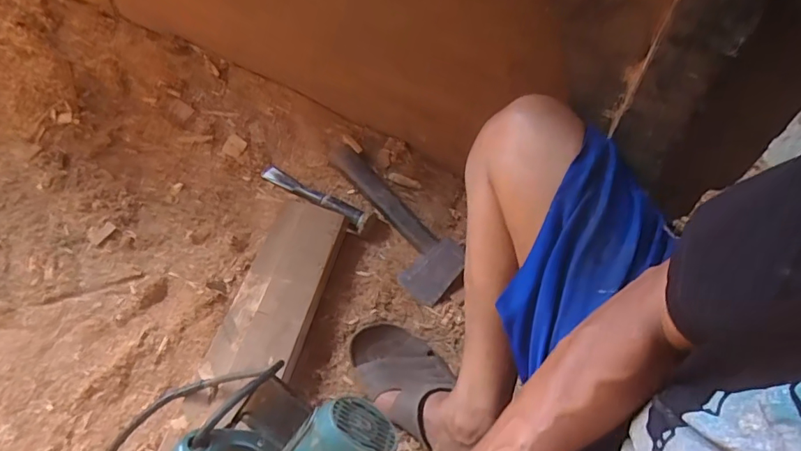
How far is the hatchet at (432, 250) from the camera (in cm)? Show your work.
Opposite edges: (328, 154), (462, 273)
True span ≈ 31.1 cm
Span in pixels = √((462 - 328)² + (273 - 154)²) = 179 px
Focal length ≈ 500 px
Depth = focal length × true span / span in pixels = 500 × 31.1 / 179 = 86.9 cm
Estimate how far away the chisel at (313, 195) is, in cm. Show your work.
Opposite edges: (264, 170), (365, 223)
True span ≈ 20.6 cm
Span in pixels = √((365 - 264)² + (223 - 170)²) = 114 px
Depth = focal length × true span / span in pixels = 500 × 20.6 / 114 = 90.4 cm
